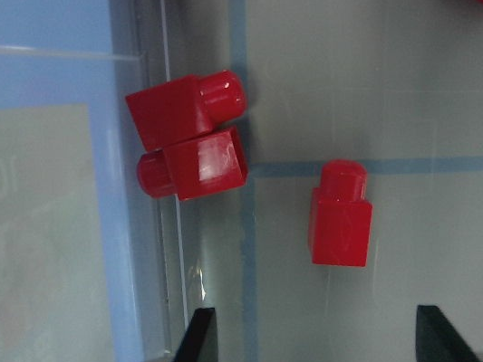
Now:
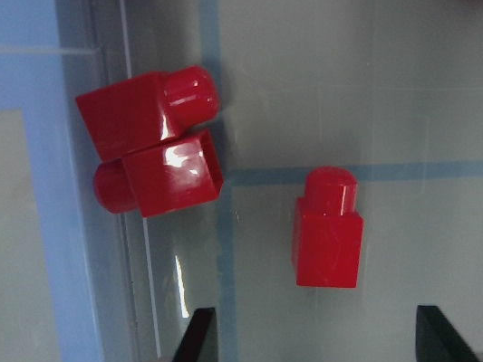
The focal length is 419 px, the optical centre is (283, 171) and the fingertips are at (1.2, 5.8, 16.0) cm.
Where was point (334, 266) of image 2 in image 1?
[346, 247]
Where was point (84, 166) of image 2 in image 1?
[131, 156]
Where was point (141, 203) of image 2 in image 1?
[178, 188]
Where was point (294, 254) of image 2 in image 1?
[311, 237]
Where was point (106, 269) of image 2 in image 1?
[144, 247]
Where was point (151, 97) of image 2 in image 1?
[188, 96]
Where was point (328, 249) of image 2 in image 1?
[341, 231]
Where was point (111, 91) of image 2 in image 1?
[155, 92]
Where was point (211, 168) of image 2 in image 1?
[239, 159]
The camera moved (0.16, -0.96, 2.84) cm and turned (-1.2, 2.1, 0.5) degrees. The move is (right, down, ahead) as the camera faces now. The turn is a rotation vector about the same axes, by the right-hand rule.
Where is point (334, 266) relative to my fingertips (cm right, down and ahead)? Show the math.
Same point in image 1: (346, 247)
Lens distortion: small
Without the rotation = (346, 247) rotated by (1.2, -2.1, -0.5) degrees = (331, 237)
Shift in y = 237 − 266 = -29 px
Pixels from centre = 237 − 171 = 66 px
Depth = (focal length × move down − pixels from centre × move ahead) ÷ shift = (419 × (-0.96) − 66 × 2.84) ÷ (-29) = (-402.24 − 187.44) ÷ (-29) = -589.68 ÷ (-29) = 20.3 cm
Right of the camera = (x − centre x) × depth ÷ focal length = (334 − 283) × 20.3 ÷ 419 = 2.5 cm
Down from the camera = (y − centre y) × depth ÷ focal length = (266 − 171) × 20.3 ÷ 419 = 4.6 cm
From the fingertips = (right, down, depth) − fingertips = (2.5, 4.6, 20.3) − (1.2, 5.8, 16.0) = (1.3, -1.2, 4.3) cm
If I closed now, would that point be between the fingertips? no
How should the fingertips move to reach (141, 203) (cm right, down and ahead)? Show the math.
Same point in image 1: (178, 188)
Lens distortion: small
Without the rotation = (178, 188) rotated by (1.2, -2.1, -0.5) degrees = (162, 180)
Shift in y = 180 − 203 = -23 px
Pixels from centre = 180 − 171 = 9 px
Depth = (focal length × move down − pixels from centre × move ahead) ÷ shift = (419 × (-0.96) − 9 × 2.84) ÷ (-23) = (-402.24 − 25.56) ÷ (-23) = -427.8 ÷ (-23) = 18.6 cm
Right of the camera = (x − centre x) × depth ÷ focal length = (141 − 283) × 18.6 ÷ 419 = -6.3 cm
Down from the camera = (y − centre y) × depth ÷ focal length = (203 − 171) × 18.6 ÷ 419 = 1.4 cm
From the fingertips = (right, down, depth) − fingertips = (-6.3, 1.4, 18.6) − (1.2, 5.8, 16.0) = (-7.5, -4.4, 2.6) cm
If I closed now, would that point be between the fingertips? no
